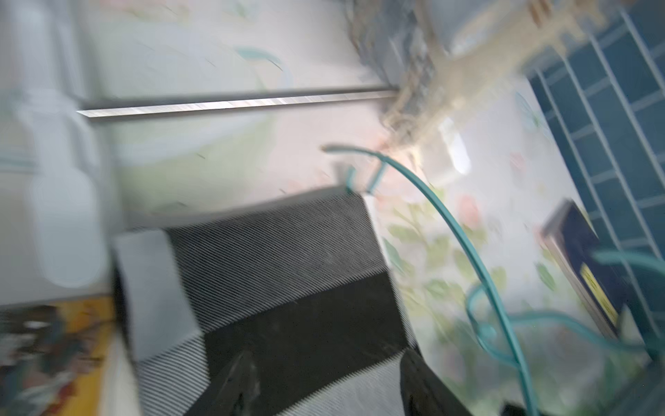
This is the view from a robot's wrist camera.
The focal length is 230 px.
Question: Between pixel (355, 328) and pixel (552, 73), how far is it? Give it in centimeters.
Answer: The vector from pixel (552, 73) to pixel (355, 328) has a length of 69.1 centimeters.

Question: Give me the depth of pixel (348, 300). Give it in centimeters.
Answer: Relative to the camera, pixel (348, 300) sits at a depth of 21.1 centimeters.

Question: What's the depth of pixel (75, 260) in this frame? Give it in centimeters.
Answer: The depth of pixel (75, 260) is 14.3 centimeters.

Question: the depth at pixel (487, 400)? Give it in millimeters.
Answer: The depth of pixel (487, 400) is 267 millimeters.

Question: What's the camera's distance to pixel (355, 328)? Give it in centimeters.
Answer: The distance from the camera to pixel (355, 328) is 20.7 centimeters.

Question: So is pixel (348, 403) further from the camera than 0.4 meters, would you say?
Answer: no

